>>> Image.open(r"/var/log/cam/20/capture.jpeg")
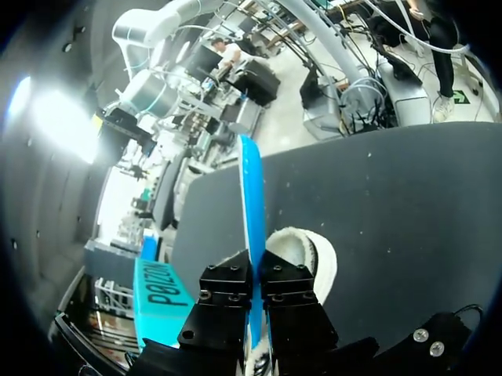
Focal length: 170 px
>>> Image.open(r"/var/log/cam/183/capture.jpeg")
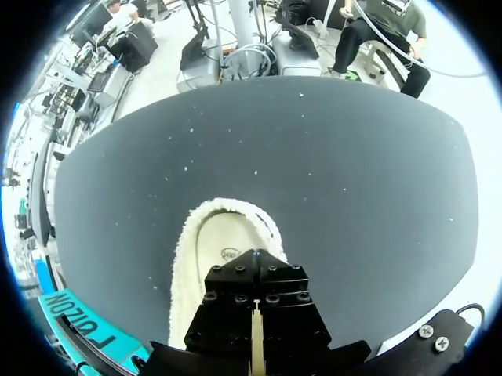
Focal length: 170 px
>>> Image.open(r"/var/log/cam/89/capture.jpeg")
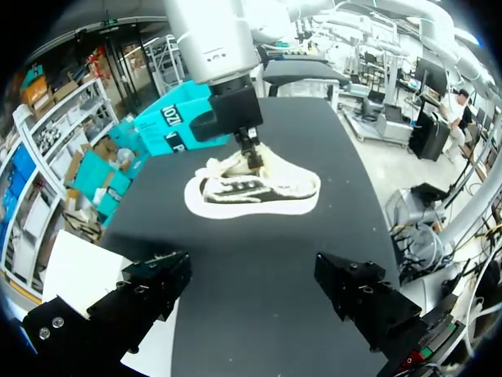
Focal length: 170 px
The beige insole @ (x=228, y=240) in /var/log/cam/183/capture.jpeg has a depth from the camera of 11 cm.
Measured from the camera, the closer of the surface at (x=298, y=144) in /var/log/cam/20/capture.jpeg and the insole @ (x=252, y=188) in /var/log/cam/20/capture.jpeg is the insole @ (x=252, y=188) in /var/log/cam/20/capture.jpeg.
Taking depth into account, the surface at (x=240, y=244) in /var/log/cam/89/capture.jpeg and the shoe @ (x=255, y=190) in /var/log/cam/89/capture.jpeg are 10 cm apart.
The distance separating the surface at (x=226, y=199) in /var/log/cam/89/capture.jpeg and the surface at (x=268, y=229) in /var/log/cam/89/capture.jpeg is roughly 9 cm.
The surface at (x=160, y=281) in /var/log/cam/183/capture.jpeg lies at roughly 15 cm from the camera.
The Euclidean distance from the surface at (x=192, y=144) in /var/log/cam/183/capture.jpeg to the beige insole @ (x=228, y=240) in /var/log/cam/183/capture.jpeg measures 11 cm.
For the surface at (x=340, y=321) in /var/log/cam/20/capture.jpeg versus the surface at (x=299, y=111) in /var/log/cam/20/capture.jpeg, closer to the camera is the surface at (x=340, y=321) in /var/log/cam/20/capture.jpeg.
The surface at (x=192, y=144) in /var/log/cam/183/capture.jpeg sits 16 cm from the camera.
